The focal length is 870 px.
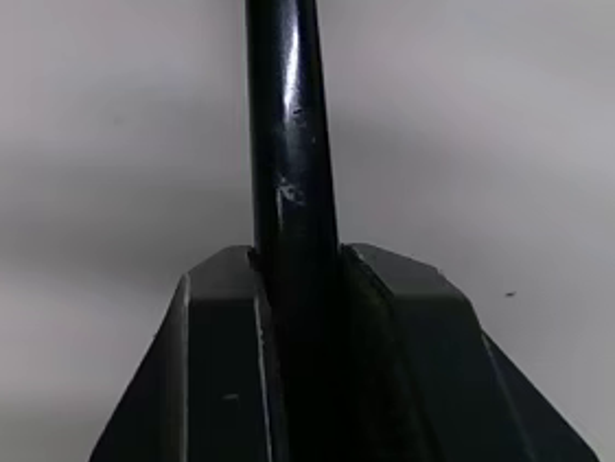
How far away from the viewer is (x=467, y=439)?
0.065m

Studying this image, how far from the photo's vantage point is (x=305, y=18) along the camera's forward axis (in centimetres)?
10.5

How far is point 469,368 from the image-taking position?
2.79 inches

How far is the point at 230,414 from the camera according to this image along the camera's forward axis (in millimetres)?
65

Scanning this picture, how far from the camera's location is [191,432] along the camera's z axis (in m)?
0.064

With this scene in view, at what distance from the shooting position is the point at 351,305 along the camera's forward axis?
8.6 centimetres
